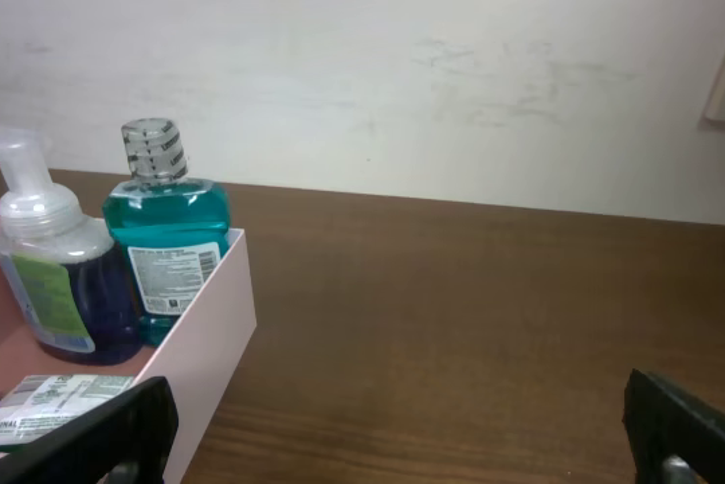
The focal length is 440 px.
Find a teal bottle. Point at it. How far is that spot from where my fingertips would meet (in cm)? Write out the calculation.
Where the fingertips would meet: at (383, 400), depth ≈ 9.5 cm
Teal bottle: at (165, 209), depth ≈ 27.8 cm
Forward = object depth - fingertip depth = 27.8 - 9.5 = 18.3 cm
Right of the fingertips ≈ -14.0 cm
Down from the fingertips ≈ -5.5 cm
Distance = sqrt(forward^2 + right^2 + down^2) = sqrt(18.3^2 + (-14.0)^2 + (-5.5)^2) = 23.7 cm
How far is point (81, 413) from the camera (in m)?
0.244
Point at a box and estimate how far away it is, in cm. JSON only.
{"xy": [2, 355], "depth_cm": 32.8}
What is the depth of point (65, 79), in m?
0.601
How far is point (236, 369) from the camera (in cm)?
33.0
